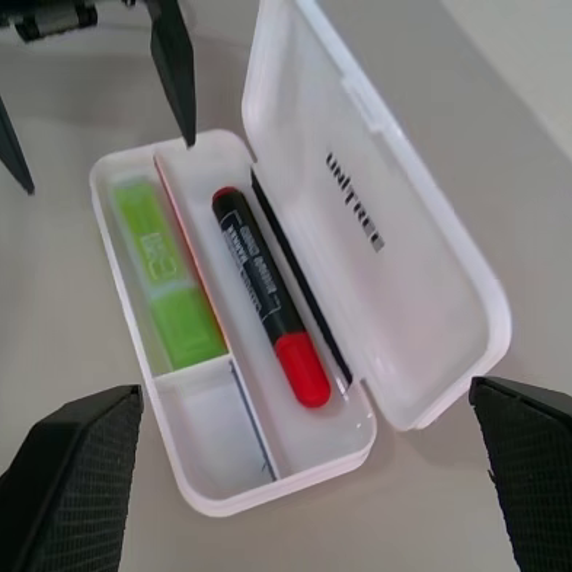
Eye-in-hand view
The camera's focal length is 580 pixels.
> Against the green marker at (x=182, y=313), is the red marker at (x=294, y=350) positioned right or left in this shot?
right
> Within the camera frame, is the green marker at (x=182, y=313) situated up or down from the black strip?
down
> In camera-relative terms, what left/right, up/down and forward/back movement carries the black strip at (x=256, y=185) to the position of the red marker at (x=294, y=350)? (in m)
right 0.017 metres, down 0.087 metres and back 0.051 metres
